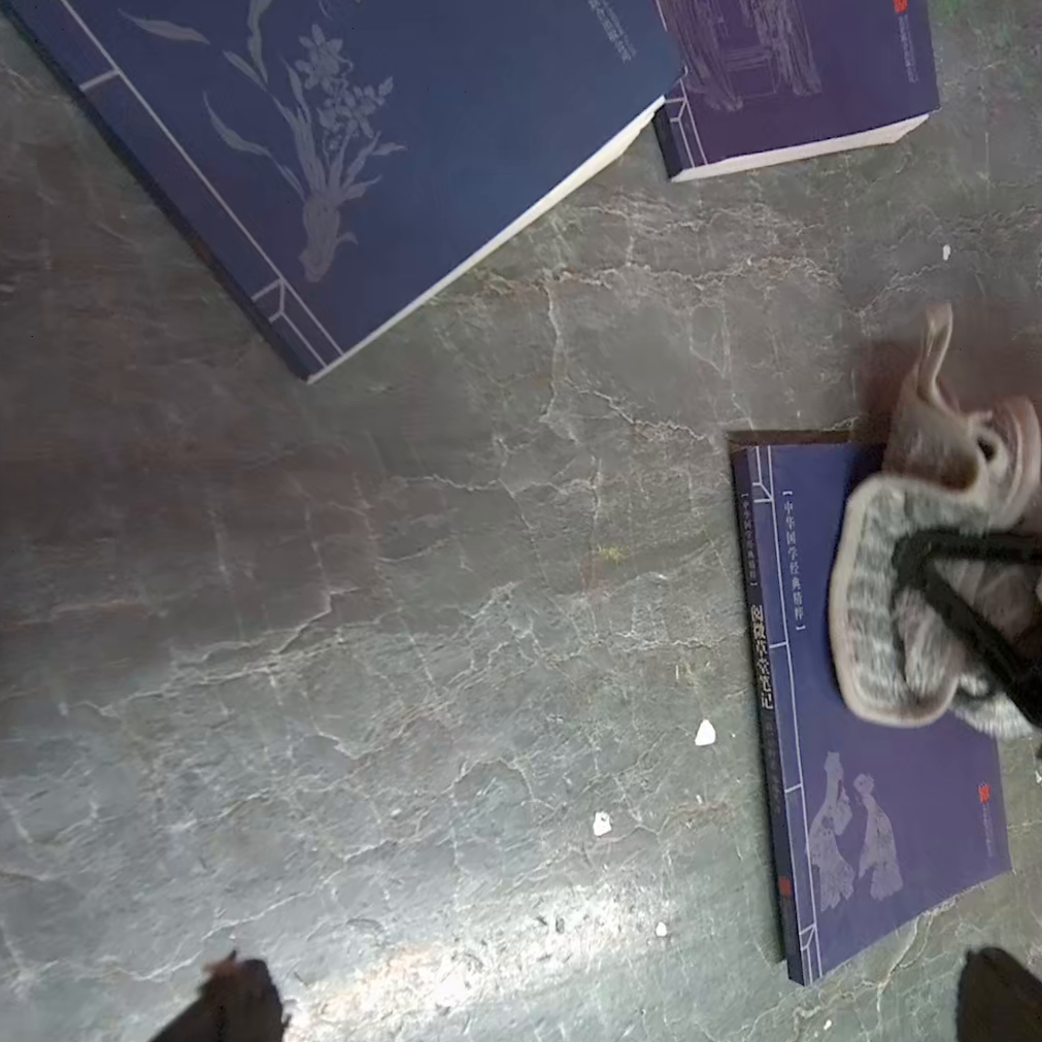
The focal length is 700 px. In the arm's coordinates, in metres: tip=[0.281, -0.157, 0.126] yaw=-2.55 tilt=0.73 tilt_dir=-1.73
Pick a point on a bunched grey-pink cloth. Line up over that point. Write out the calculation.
Bunched grey-pink cloth: at (881, 614)
Where the gripper would land: (405, 804)
Offset right in the picture ~ 0.182 m
Offset up in the picture ~ 0.050 m
Picture right, in the arm's axes = (cos(yaw), sin(yaw)) = (cos(-2.55), sin(-2.55)) = (-0.830, -0.558)
Picture up, in the arm's axes = (-sin(yaw), cos(yaw)) = (0.558, -0.830)
Move = offset right * picture right + offset up * picture up = 0.182 * (-0.830, -0.558) + 0.050 * (0.558, -0.830) = (-0.123, -0.143) m
New position = tip + move = (0.281, -0.157) + (-0.123, -0.143) = (0.158, -0.300) m
Distance to move = sqrt((-0.123)**2 + (-0.143)**2) = 0.189 m
Lined up before the move (within 0.02 m)? 0.189 >= 0.02, so no
